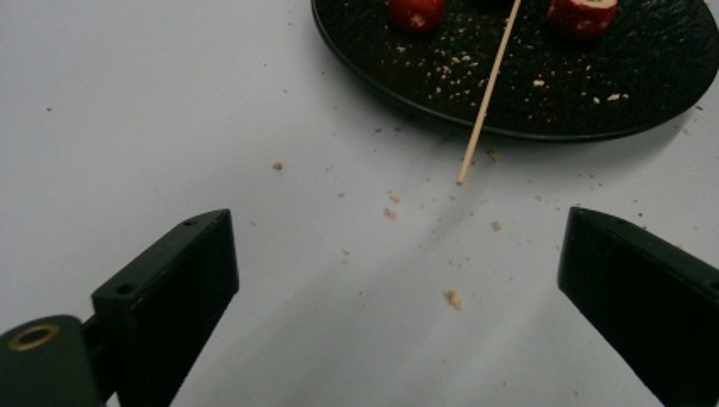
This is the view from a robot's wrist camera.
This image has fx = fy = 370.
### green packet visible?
No

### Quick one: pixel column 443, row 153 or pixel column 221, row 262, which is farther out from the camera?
Pixel column 443, row 153 is further away.

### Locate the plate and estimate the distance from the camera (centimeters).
column 509, row 83, 17.9 cm

